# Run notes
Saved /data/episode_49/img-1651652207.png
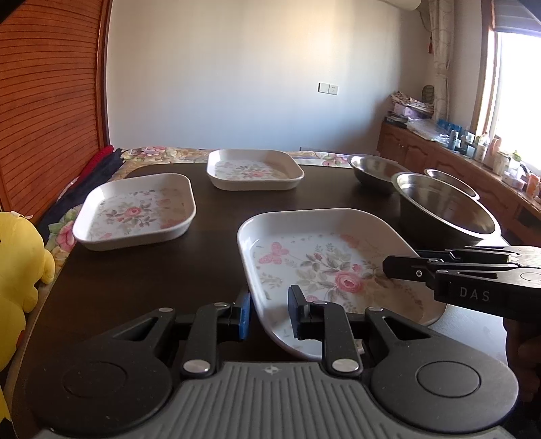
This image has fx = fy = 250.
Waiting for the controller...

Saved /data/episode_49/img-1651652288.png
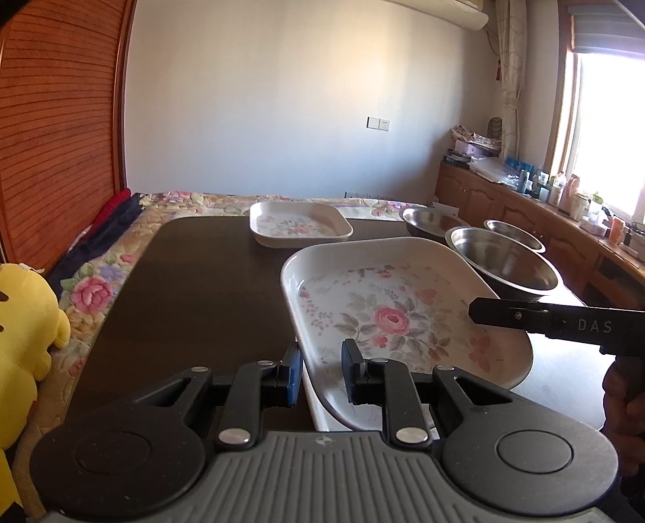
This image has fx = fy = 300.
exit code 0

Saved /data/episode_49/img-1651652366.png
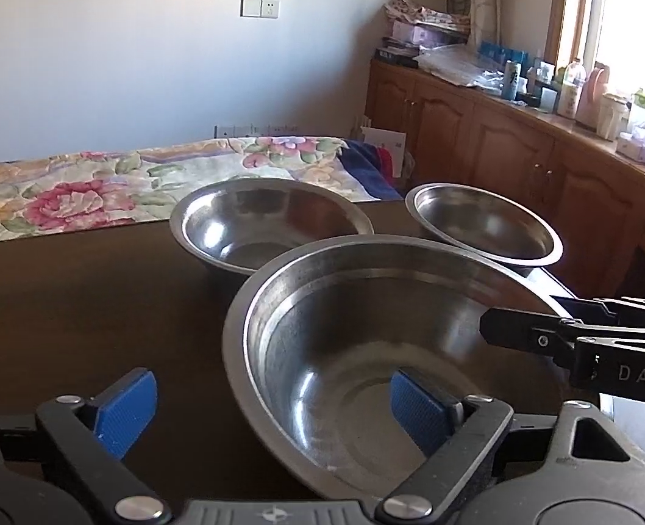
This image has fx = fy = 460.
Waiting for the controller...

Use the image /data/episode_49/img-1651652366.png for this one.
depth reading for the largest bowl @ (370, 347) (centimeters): 23
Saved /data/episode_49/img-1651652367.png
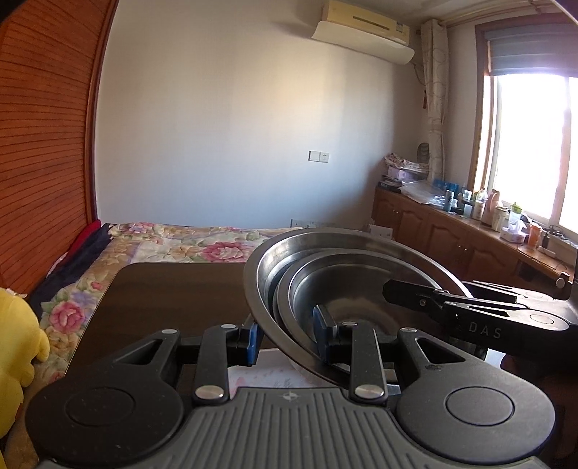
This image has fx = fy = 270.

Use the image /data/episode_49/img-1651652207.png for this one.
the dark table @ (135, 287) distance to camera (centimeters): 19
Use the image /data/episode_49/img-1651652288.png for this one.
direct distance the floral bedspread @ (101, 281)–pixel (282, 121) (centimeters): 171
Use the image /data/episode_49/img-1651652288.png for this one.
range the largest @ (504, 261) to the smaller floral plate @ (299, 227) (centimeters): 32
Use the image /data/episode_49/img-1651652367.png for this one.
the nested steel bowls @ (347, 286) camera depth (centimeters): 22
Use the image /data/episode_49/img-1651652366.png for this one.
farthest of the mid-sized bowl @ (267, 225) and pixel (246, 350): mid-sized bowl @ (267, 225)
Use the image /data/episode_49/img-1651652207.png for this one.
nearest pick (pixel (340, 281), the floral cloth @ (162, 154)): pixel (340, 281)
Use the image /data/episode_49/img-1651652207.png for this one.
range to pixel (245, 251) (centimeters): 19
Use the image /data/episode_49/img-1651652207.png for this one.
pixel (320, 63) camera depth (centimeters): 173
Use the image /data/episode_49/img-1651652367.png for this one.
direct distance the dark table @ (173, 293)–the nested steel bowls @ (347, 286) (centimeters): 31
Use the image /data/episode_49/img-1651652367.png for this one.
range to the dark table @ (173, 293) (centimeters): 41
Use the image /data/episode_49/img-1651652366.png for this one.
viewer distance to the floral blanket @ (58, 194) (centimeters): 95
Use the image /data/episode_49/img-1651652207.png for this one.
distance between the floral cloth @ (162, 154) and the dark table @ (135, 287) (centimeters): 123
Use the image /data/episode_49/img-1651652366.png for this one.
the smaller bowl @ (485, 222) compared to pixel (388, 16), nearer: smaller bowl @ (485, 222)
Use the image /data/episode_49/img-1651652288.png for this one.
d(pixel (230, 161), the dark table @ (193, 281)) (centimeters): 193
